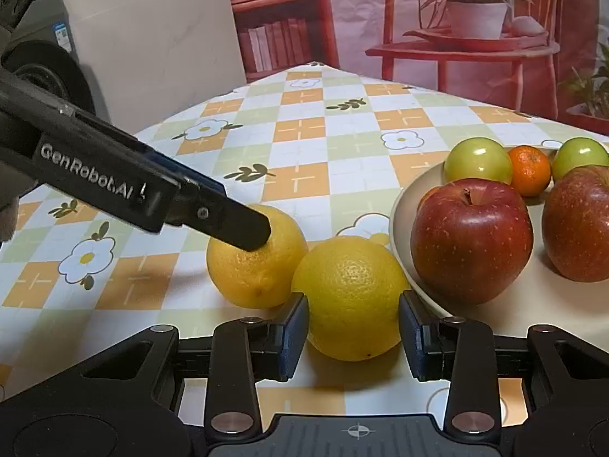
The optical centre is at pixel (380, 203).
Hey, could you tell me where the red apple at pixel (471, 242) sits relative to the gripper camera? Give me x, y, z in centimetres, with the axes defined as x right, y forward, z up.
(5.1, 17.4, -1.6)
